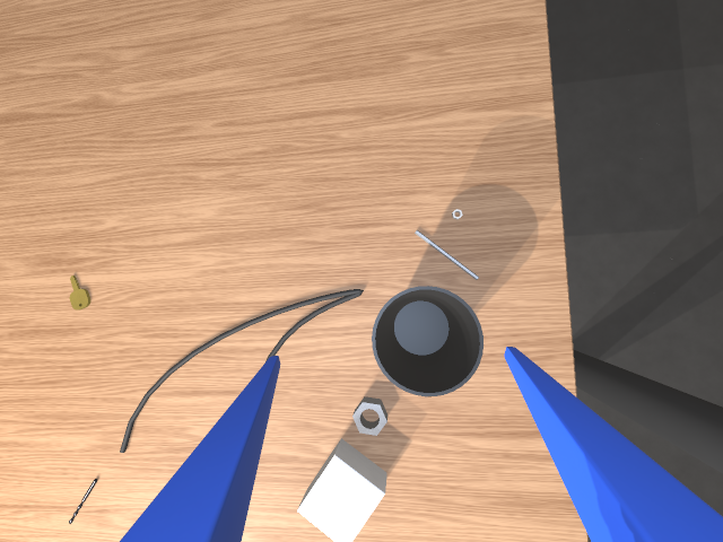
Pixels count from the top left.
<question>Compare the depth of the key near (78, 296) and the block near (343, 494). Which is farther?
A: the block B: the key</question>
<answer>B</answer>
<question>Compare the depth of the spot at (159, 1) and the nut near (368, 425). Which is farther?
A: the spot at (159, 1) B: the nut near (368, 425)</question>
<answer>A</answer>
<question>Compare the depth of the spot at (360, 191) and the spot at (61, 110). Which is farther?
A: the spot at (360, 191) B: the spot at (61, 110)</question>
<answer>B</answer>
